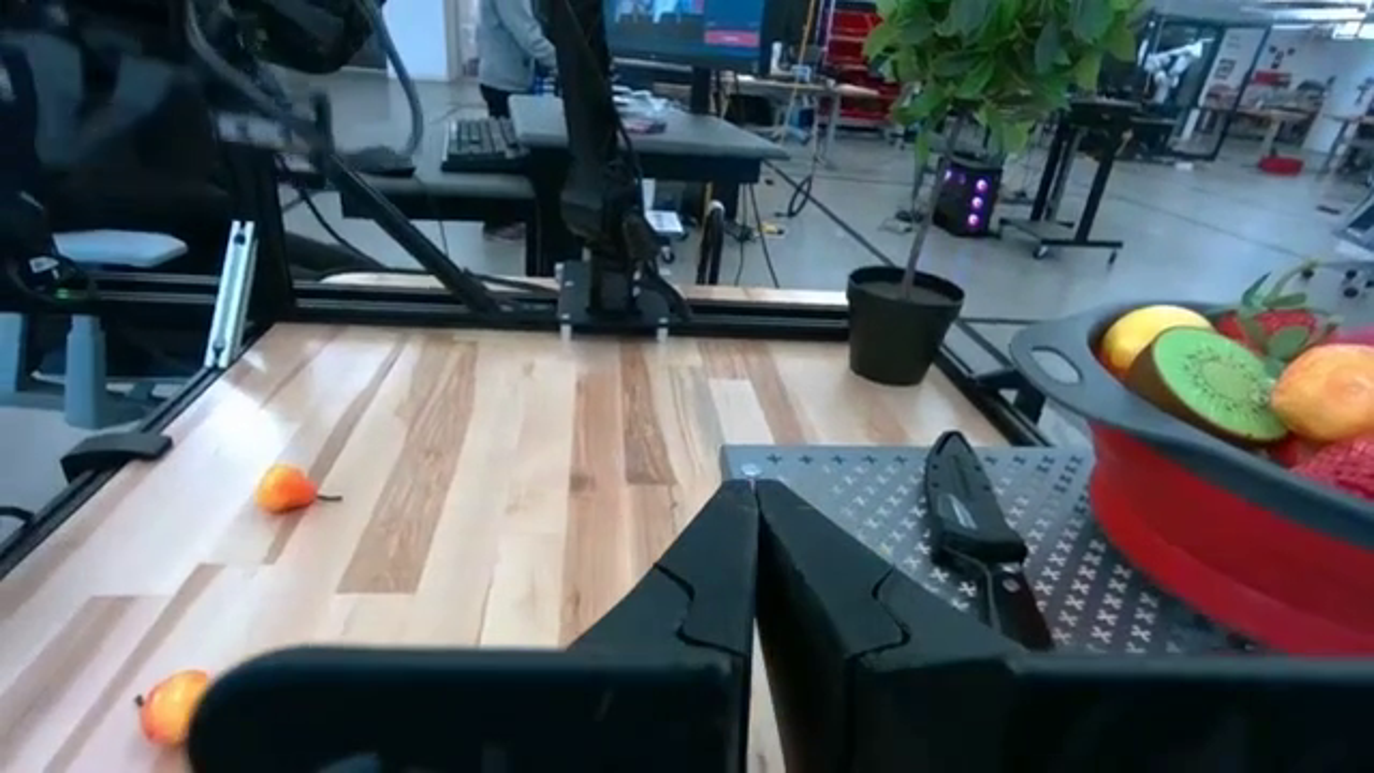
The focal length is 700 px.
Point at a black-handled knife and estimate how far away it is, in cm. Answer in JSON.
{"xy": [975, 544], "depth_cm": 26.7}
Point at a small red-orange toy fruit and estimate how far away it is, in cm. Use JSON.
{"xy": [168, 705], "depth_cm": 31.1}
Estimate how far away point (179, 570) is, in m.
0.415
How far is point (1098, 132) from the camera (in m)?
4.522
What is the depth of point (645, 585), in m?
0.070
